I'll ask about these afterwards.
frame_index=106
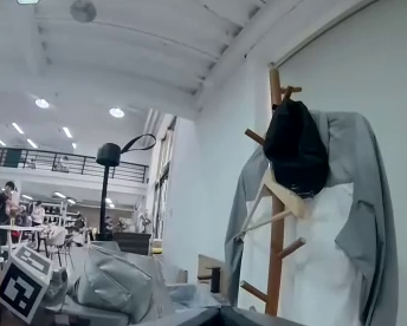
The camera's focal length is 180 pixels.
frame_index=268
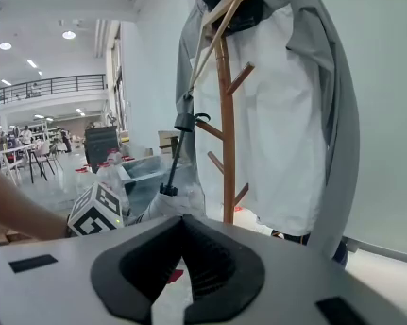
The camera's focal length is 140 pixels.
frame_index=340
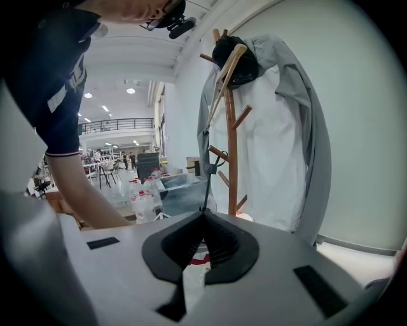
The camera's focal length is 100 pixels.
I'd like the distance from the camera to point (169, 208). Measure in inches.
26.8in
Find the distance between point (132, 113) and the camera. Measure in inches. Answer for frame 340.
188.9in
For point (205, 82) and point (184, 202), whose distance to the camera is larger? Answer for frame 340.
point (184, 202)
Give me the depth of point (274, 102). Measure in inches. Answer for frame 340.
6.8in
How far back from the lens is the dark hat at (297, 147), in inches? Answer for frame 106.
15.0in
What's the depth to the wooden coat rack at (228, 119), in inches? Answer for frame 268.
13.6in
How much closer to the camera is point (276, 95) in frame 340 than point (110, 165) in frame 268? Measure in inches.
49.7in
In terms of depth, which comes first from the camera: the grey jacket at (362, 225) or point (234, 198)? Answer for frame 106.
the grey jacket at (362, 225)
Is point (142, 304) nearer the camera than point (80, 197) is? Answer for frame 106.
yes
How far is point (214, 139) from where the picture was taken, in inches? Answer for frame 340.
18.5in
